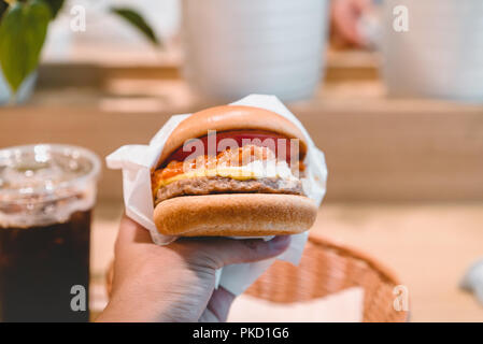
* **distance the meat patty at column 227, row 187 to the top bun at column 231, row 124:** 4.2 cm.
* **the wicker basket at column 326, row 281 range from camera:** 67.5 cm.
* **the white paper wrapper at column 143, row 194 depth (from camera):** 53.5 cm.
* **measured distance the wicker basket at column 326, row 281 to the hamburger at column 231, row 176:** 21.8 cm.
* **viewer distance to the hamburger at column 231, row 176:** 49.4 cm.
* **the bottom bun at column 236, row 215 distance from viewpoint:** 47.3 cm.
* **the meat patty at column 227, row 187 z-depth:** 48.9 cm.
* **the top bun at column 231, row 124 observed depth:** 50.0 cm.
